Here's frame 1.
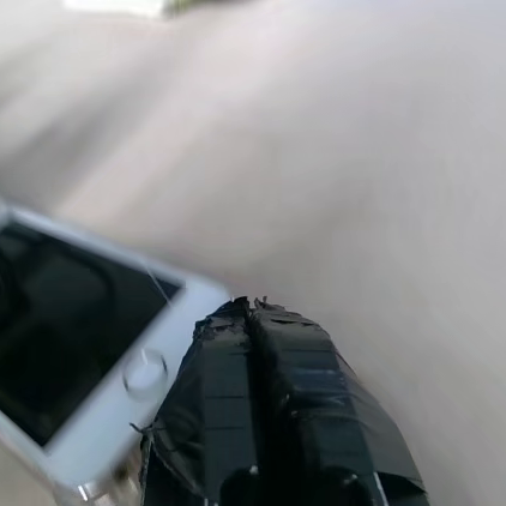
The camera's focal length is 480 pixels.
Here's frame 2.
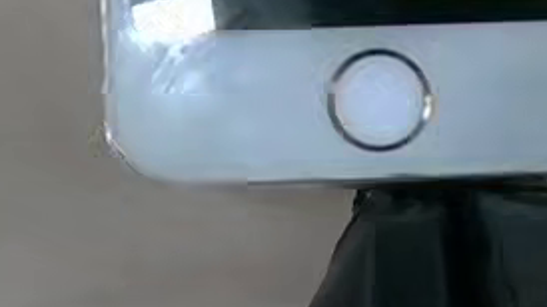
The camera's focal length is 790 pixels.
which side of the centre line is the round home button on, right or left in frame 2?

Right.

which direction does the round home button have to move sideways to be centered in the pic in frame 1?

Right.

